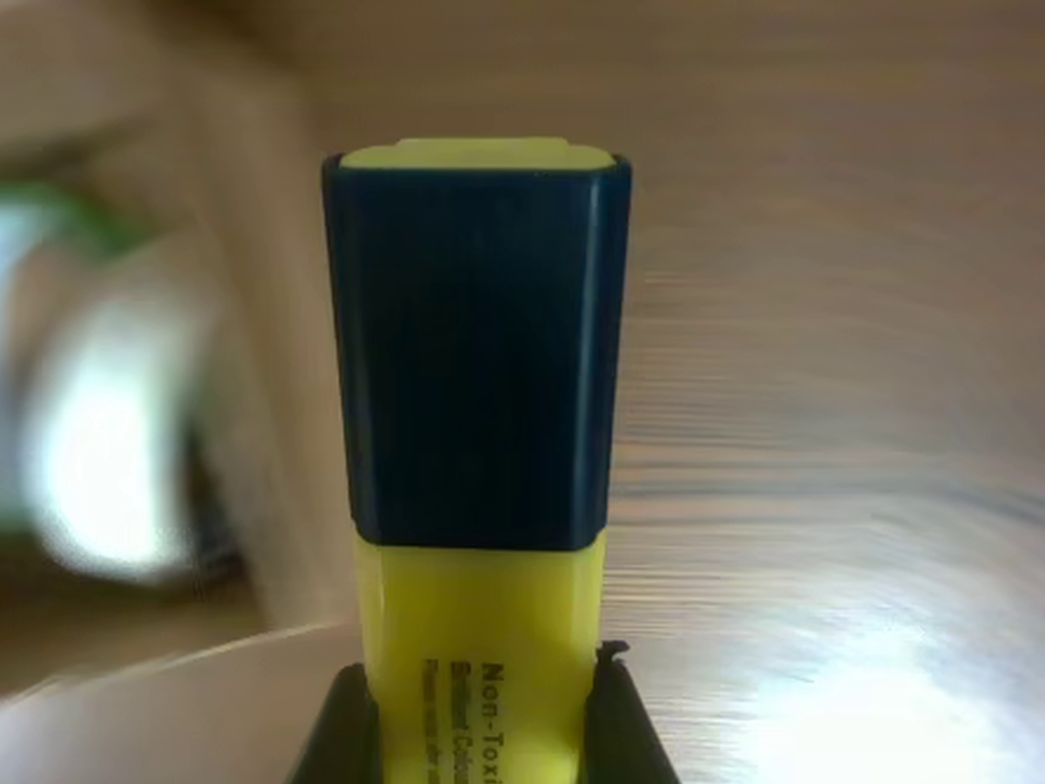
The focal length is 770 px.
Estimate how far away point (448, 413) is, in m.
0.066
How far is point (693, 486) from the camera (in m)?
0.254
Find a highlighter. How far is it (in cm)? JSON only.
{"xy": [476, 222], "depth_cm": 6.0}
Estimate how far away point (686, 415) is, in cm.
24.9
